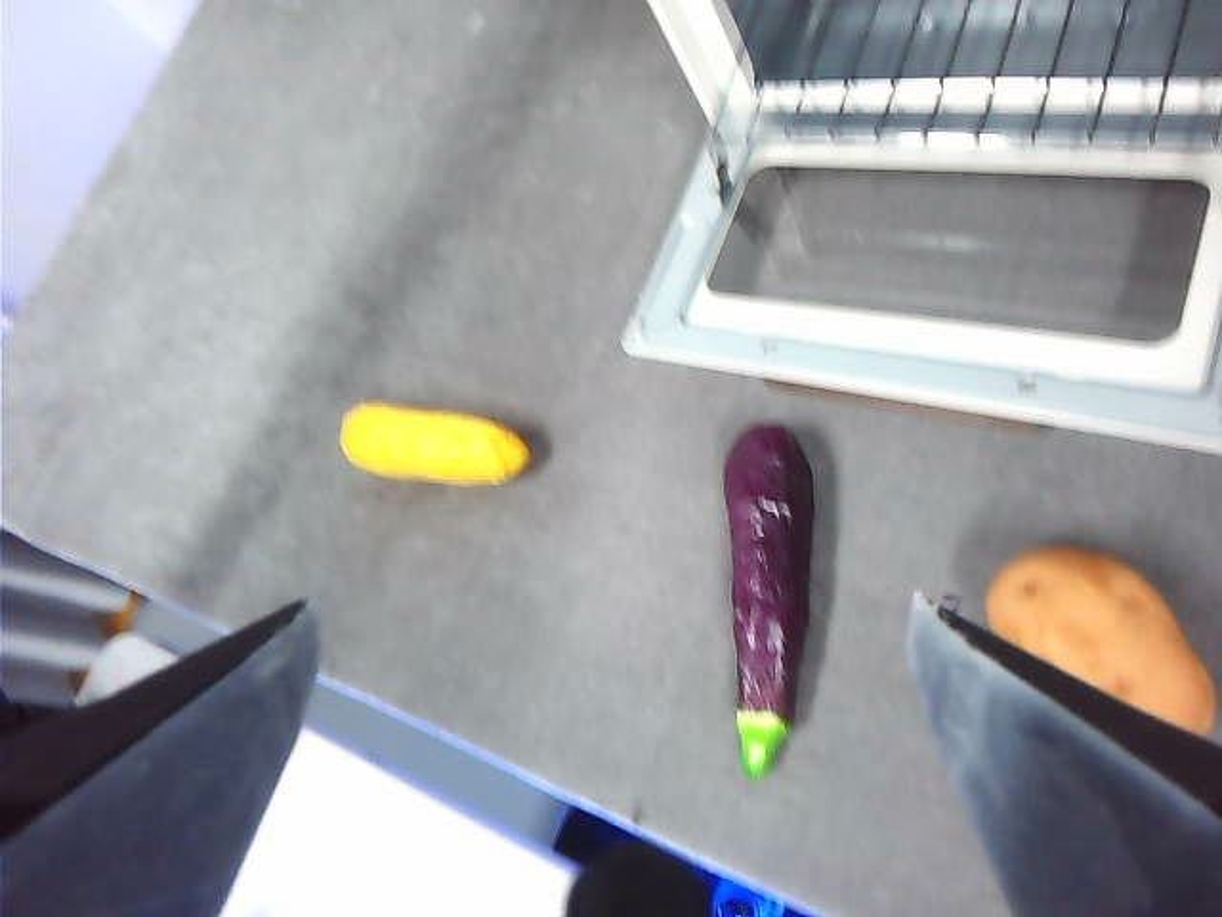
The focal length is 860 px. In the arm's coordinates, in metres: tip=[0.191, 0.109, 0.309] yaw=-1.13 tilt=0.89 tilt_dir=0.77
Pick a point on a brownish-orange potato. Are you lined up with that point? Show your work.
Brownish-orange potato: at (1106, 627)
Going straight down, the gripper lands at: (870, 789)
Offset right in the picture: about 0.098 m
Offset up in the picture: about 0.049 m
Picture right, in the arm's axes = (cos(yaw), sin(yaw)) = (cos(-1.13), sin(-1.13)) = (0.427, -0.904)
Picture up, in the arm's axes = (-sin(yaw), cos(yaw)) = (0.904, 0.427)
Move = offset right * picture right + offset up * picture up = 0.098 * (0.427, -0.904) + 0.049 * (0.904, 0.427) = (0.086, -0.068) m
Goal = tip + move = (0.191, 0.109) + (0.086, -0.068) = (0.277, 0.041) m
Length of the move = sqrt(0.086^2 + (-0.068)^2) = 0.110 m
Lined up (within 0.02 m)? 0.110 >= 0.02, so no
